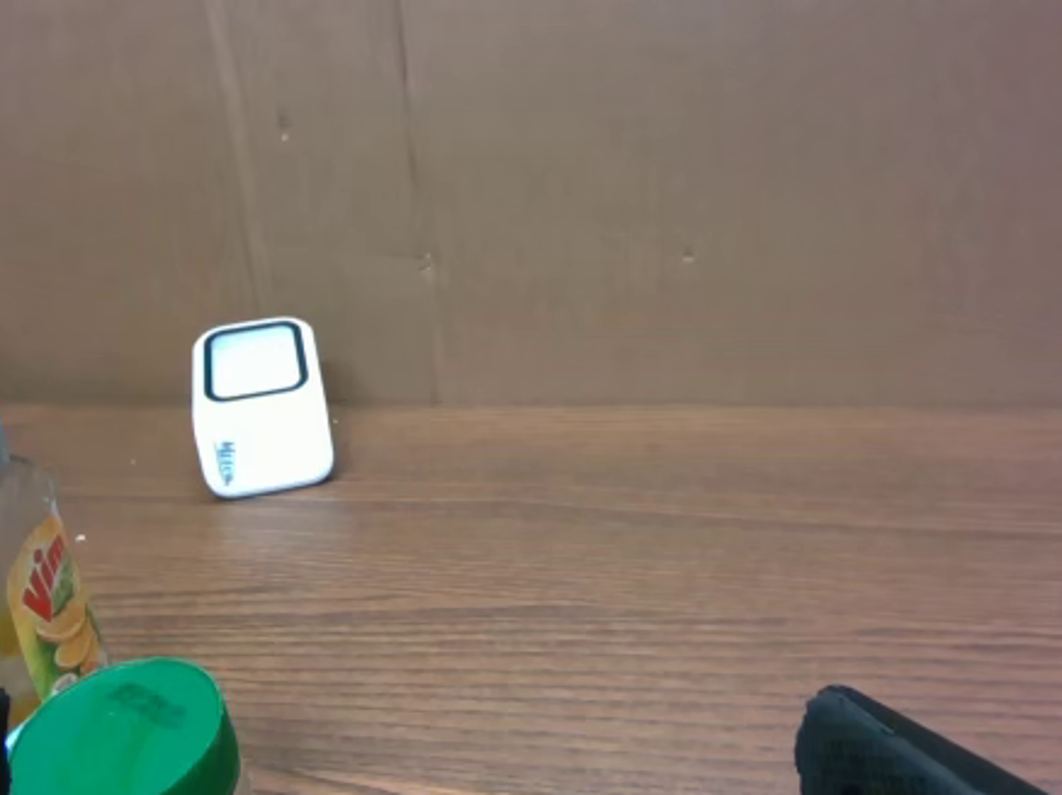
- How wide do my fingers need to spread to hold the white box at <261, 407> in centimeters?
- about 8.9 centimeters
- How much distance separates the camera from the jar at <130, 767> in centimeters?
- about 22.8 centimeters
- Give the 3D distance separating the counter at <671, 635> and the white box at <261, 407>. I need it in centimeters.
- about 29.9 centimeters
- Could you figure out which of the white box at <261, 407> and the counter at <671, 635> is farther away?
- the white box
